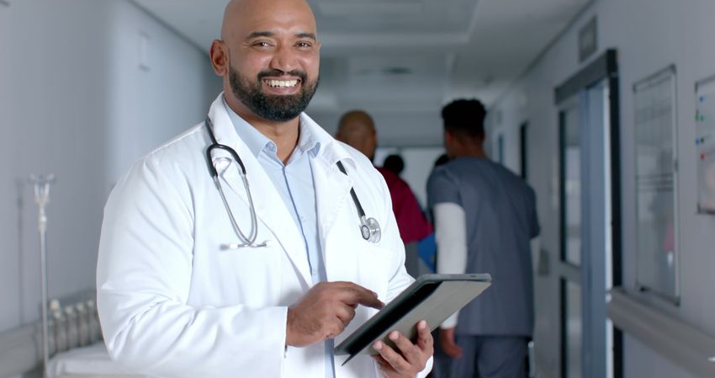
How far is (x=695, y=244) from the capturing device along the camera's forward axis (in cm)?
334

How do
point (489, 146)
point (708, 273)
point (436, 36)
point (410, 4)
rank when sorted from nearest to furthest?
1. point (708, 273)
2. point (410, 4)
3. point (436, 36)
4. point (489, 146)

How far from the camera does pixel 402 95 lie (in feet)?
40.0

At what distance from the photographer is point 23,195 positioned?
145 inches

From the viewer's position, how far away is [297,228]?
1.63 meters

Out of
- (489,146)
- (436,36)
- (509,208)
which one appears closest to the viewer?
(509,208)

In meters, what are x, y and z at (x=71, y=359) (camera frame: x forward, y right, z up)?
(3.46, -1.06, -0.63)

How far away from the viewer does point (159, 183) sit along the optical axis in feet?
5.05

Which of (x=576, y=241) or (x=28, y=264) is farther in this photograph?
(x=576, y=241)

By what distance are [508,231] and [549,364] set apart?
11.6 ft

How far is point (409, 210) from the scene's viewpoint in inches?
158

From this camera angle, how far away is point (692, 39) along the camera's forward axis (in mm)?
3327

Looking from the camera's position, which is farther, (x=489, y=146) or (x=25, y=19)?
(x=489, y=146)

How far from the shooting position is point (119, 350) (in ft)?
4.83

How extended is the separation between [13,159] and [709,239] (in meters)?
2.55

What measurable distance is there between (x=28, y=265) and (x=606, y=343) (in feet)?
10.3

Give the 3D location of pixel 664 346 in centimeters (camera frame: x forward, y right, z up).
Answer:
(350, 113, -58)

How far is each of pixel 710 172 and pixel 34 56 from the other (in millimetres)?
2621

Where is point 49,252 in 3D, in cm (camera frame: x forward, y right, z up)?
(403, -133, -28)

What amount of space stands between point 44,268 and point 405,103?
33.4 ft

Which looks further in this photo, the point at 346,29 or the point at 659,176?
the point at 346,29

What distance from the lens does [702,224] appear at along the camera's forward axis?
3243 millimetres

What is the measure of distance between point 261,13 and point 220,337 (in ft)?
1.86
